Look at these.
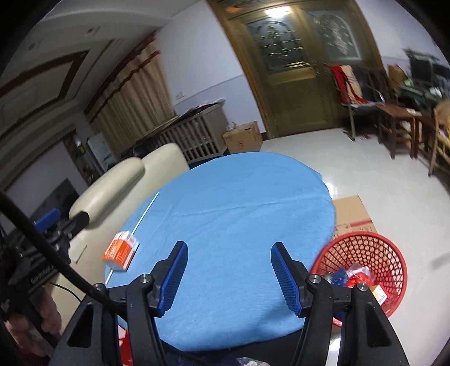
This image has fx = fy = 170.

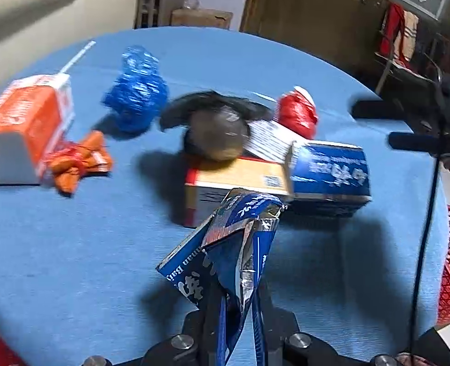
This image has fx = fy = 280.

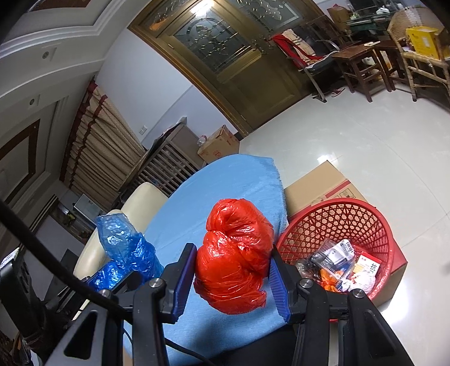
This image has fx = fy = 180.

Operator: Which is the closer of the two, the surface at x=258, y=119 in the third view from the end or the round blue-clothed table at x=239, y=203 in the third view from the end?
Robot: round blue-clothed table at x=239, y=203 in the third view from the end
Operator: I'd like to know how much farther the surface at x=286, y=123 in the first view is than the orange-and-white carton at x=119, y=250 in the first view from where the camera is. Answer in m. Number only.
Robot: 1.97
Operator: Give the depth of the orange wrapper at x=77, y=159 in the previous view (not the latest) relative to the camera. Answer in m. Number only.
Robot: 0.25
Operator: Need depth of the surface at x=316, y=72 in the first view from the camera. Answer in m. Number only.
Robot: 1.74
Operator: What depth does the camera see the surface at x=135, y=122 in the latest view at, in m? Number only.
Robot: 2.79
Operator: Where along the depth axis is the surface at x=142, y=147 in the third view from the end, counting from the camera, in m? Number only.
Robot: 2.80
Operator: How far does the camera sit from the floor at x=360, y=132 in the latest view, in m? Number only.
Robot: 1.14
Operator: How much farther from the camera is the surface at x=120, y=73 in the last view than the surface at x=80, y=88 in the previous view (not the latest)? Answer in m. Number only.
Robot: 1.86
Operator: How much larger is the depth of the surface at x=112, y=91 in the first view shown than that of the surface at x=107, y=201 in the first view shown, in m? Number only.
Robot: 1.90
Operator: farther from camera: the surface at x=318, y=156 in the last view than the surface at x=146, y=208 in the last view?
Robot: yes
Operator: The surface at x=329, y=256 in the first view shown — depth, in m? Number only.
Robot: 0.34
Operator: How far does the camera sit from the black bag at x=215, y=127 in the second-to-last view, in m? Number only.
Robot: 0.21
